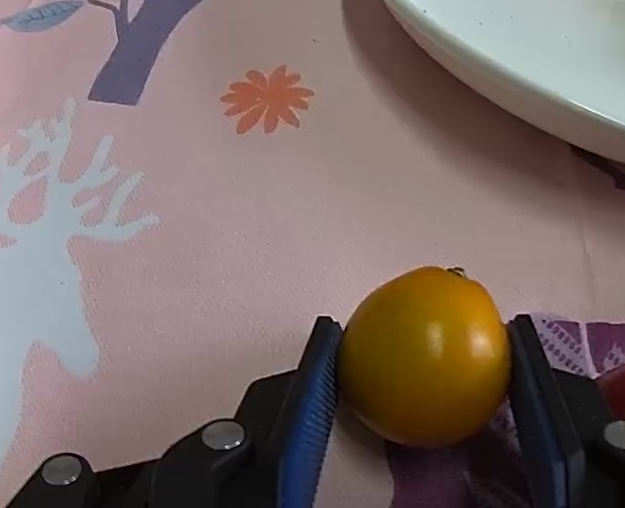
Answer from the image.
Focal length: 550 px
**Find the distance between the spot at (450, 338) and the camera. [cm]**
About 9.9 cm

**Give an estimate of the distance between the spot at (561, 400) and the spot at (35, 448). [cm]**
About 12.1 cm

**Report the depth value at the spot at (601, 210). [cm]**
About 15.6 cm

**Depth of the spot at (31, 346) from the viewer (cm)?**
About 13.6 cm

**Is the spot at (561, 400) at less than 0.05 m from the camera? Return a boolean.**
False

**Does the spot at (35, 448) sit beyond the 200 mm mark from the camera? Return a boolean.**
False

